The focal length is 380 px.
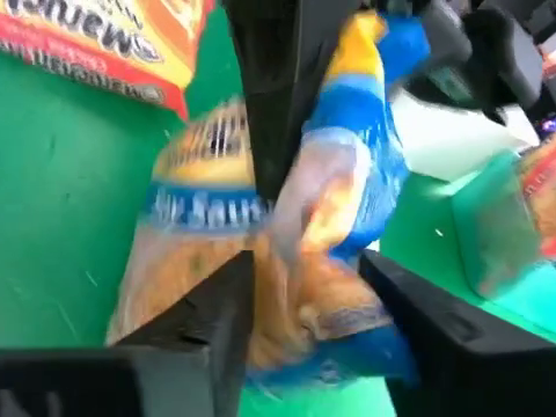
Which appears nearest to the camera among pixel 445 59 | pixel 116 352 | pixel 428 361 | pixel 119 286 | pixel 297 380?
pixel 116 352

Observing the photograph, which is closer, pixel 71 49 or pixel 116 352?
pixel 116 352

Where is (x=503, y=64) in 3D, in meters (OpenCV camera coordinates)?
(0.085, -0.055, 0.141)

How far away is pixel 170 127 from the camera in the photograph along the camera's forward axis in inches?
8.69

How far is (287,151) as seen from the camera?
4.37 inches

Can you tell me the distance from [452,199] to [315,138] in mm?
315

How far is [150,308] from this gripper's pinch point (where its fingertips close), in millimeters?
57

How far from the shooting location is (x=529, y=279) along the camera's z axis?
0.924 feet

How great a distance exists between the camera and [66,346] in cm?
14.6

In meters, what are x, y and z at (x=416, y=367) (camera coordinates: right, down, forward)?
(0.027, 0.031, 0.073)

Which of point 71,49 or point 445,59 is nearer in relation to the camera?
point 445,59

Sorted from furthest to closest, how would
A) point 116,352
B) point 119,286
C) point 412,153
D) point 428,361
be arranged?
1. point 412,153
2. point 119,286
3. point 428,361
4. point 116,352

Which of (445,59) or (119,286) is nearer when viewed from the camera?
(445,59)

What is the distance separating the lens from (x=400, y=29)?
118mm

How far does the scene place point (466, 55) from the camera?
127mm

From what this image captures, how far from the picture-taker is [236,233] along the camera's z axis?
119mm

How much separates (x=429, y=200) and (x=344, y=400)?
0.211 metres

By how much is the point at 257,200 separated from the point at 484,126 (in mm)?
248

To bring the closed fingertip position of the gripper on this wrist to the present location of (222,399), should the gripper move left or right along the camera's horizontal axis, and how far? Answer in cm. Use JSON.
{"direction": "left", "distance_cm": 2.2}

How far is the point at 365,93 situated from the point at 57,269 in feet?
0.450

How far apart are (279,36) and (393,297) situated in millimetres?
87

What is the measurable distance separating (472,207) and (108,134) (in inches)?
12.00

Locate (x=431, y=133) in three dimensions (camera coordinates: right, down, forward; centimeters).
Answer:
(12.0, -5.8, 29.4)

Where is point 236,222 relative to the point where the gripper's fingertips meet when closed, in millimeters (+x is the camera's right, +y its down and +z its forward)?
(-24, -13, 11)

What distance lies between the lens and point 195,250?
123mm

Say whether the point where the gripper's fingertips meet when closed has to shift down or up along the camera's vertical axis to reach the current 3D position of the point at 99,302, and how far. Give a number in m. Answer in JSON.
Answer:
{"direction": "down", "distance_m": 0.021}

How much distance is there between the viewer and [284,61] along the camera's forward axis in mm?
115
